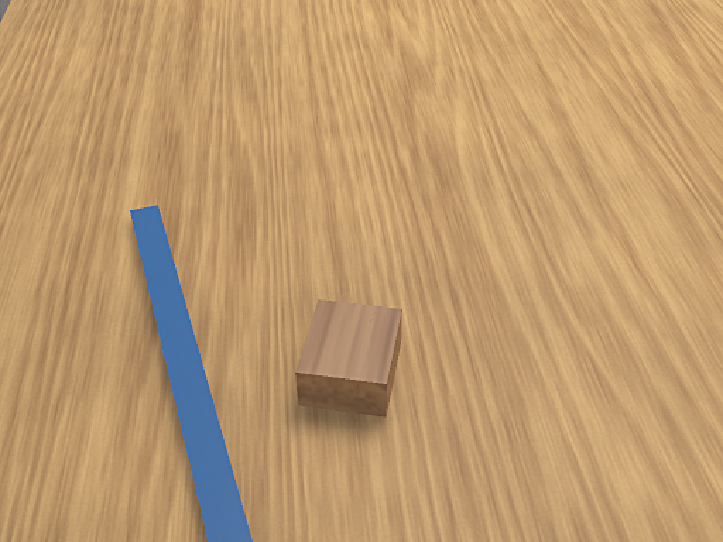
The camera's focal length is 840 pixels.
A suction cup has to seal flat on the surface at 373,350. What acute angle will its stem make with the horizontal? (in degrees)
90
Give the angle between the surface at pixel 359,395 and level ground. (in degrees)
90
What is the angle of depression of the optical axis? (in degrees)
41
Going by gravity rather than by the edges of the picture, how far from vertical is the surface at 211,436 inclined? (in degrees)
90
